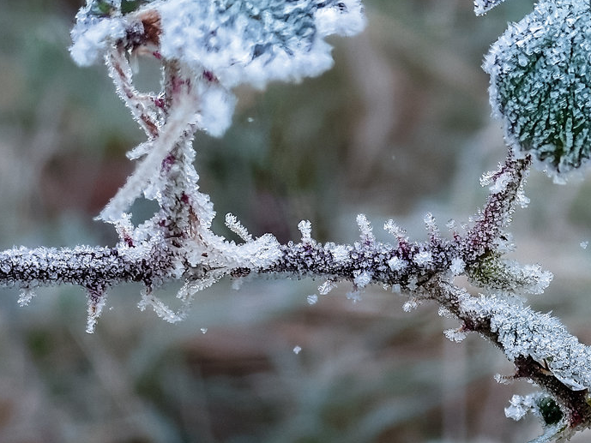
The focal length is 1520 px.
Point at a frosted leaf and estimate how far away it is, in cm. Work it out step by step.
Position in the image: (261, 28)
Opposite edges: (159, 38), (363, 17)
Apparent size = sqrt((363 - 159)**2 + (38 - 17)**2) = 205 px
Actual size ~ 3.1 cm
Distance from the camera = focal length * actual size / apparent size = 1520 * 3.1 / 205 = 23.0 cm
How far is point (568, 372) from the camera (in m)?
0.259
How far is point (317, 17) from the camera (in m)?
0.233
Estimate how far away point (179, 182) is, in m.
0.260
